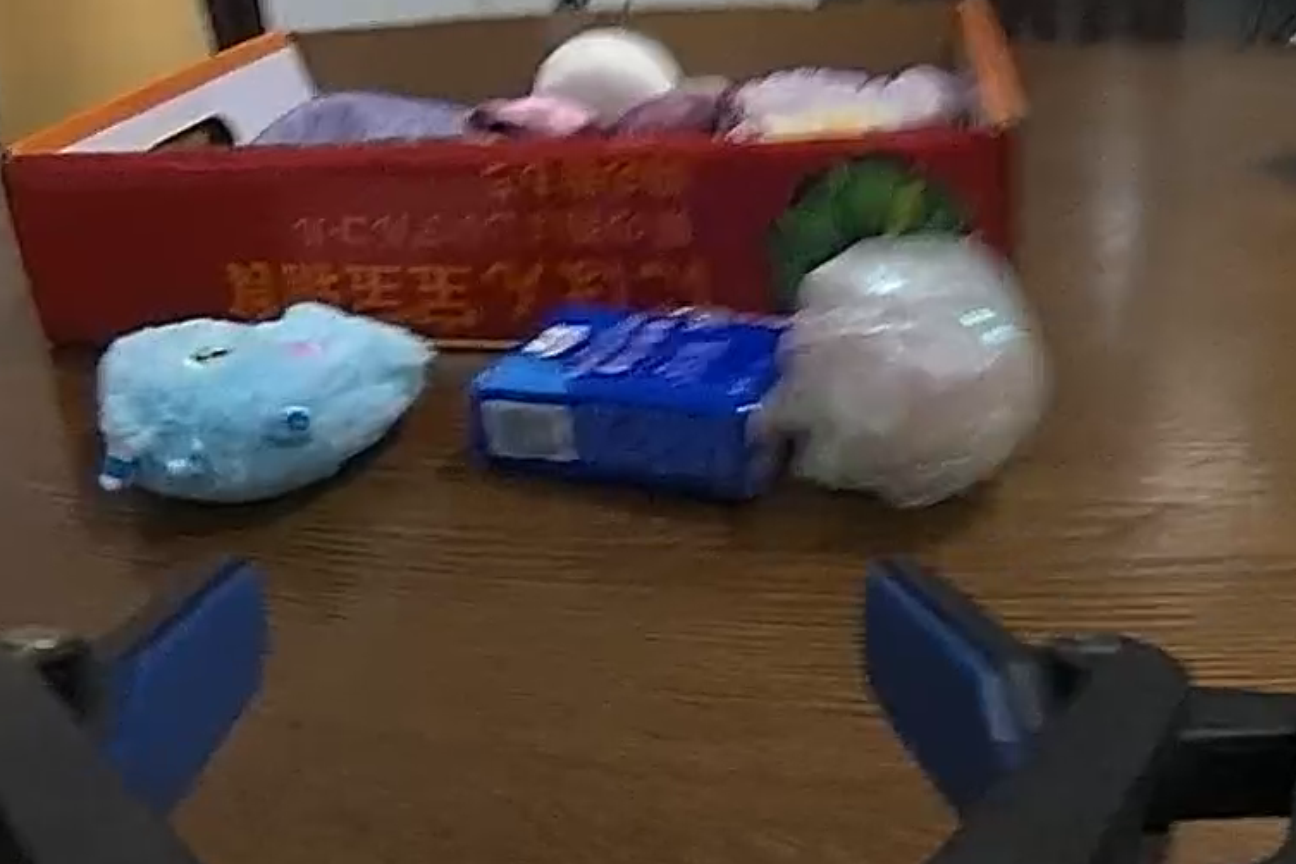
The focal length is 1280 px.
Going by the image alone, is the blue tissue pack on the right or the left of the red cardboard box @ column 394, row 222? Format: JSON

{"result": "right"}

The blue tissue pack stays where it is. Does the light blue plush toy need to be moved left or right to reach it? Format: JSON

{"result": "right"}

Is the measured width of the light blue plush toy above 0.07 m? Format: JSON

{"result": false}

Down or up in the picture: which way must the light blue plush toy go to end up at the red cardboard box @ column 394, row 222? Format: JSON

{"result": "up"}

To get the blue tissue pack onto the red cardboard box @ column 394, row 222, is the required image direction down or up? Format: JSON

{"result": "up"}

